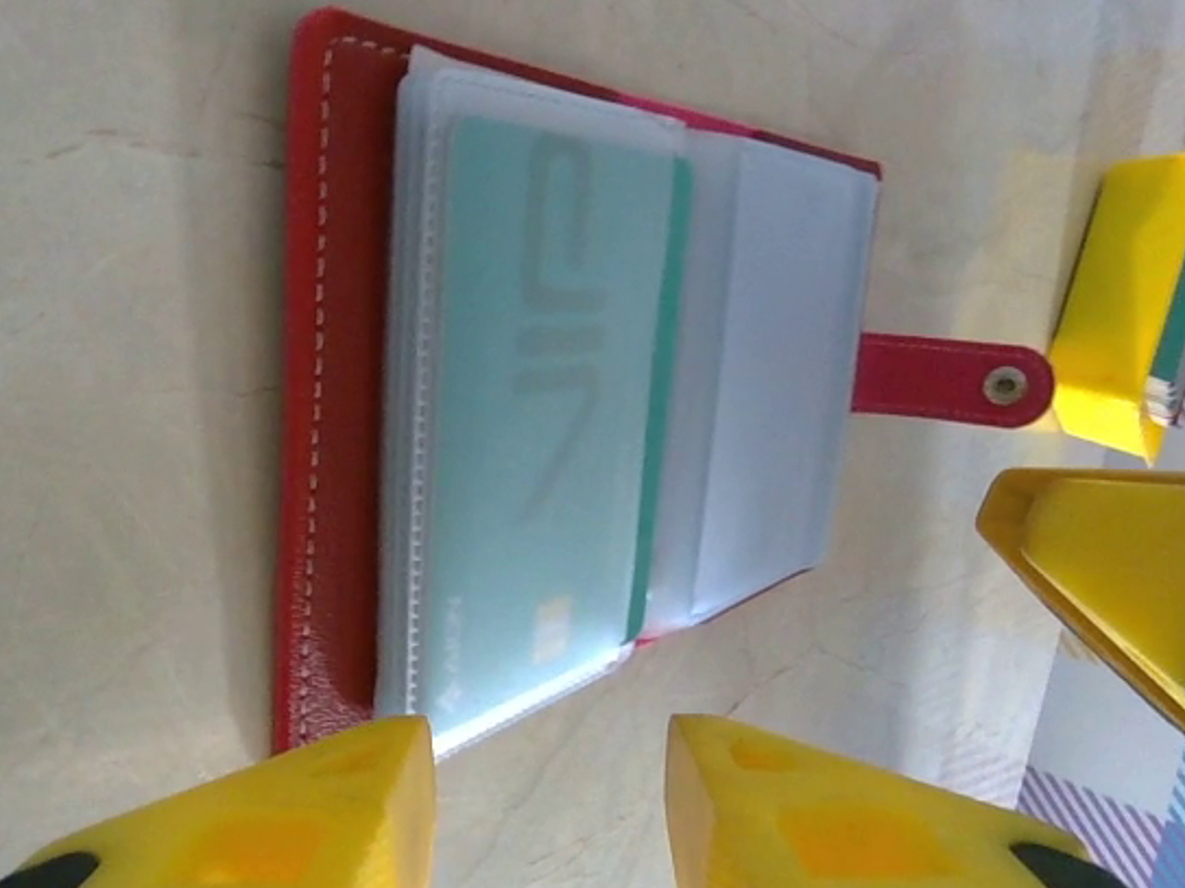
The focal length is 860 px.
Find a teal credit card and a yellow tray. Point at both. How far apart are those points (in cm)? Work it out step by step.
Teal credit card: at (561, 232), depth ≈ 12.0 cm
Yellow tray: at (1153, 195), depth ≈ 37.3 cm
Gap across the image ≈ 27.7 cm
Depth gap = 37.3 - 12.0 = 25.3 cm
Distance = √(gap across the image² + depth gap²) = √(27.7² + 25.3²) = 37.5 cm
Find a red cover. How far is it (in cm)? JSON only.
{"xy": [348, 57], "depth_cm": 9.8}
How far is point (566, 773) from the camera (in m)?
0.170
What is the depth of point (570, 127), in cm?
11.8
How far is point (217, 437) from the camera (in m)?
0.102
